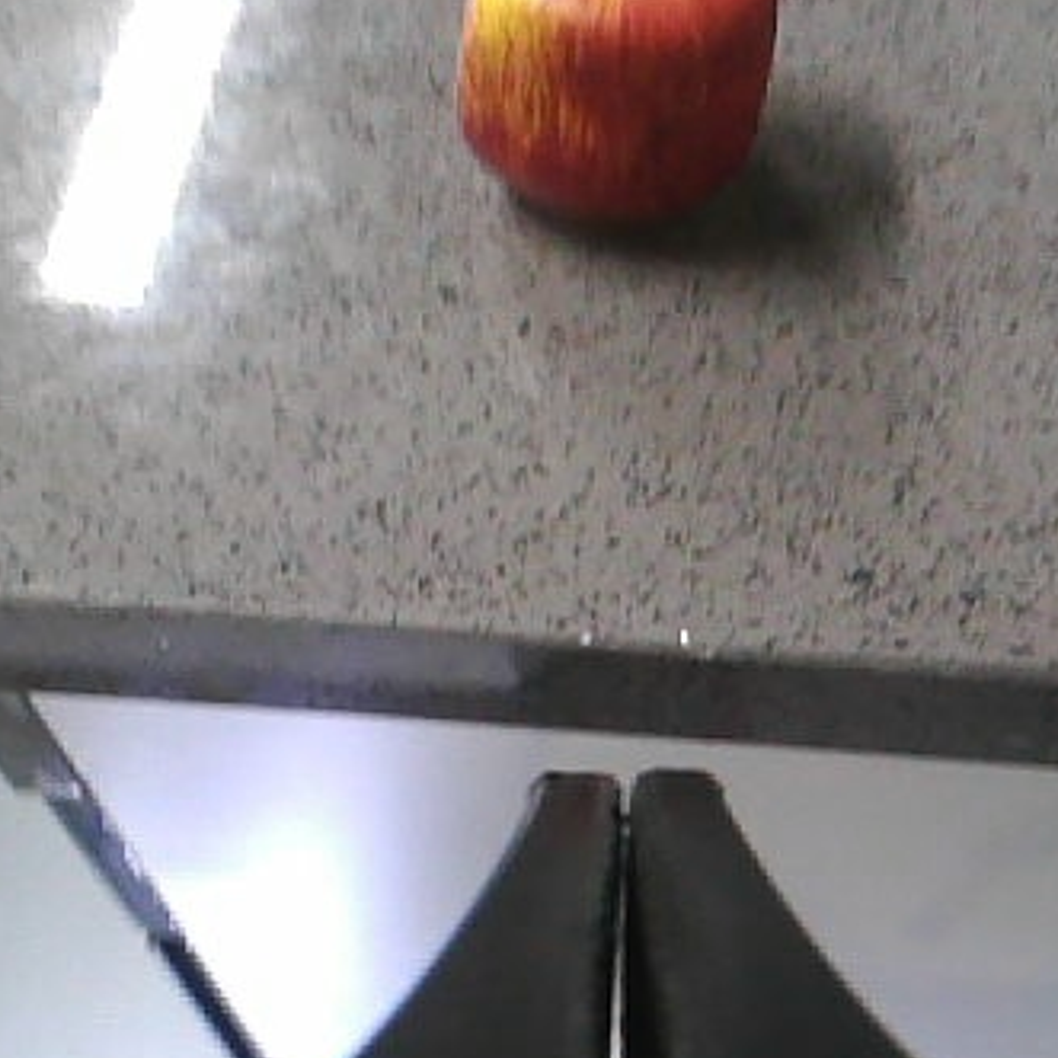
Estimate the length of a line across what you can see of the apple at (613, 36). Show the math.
Real size: about 5.9 cm
Edge pixels: (468, 12), (768, 62)
Size in the image = sqrt((768 - 468)^2 + (62 - 12)^2) = 304 px
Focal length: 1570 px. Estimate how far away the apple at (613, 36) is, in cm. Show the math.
Depth = focal length * real size / size in the image = 1570 * 5.9 / 304 = 30.5 cm
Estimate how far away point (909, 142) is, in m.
0.353
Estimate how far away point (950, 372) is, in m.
0.316
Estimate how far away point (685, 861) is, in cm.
10.1
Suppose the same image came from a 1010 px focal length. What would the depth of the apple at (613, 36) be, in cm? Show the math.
Depth = focal length * real size / size in the image = 1010 * 5.9 / 304 = 19.6 cm
